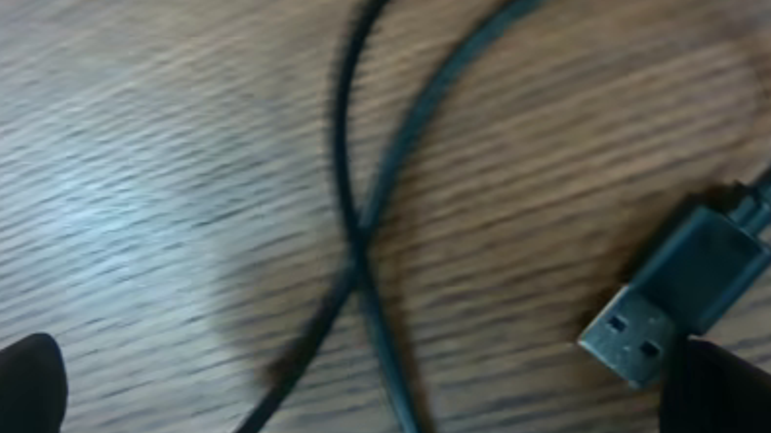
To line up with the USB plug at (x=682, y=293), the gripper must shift right.
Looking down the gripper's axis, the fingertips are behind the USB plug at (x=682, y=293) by 0.006 meters.
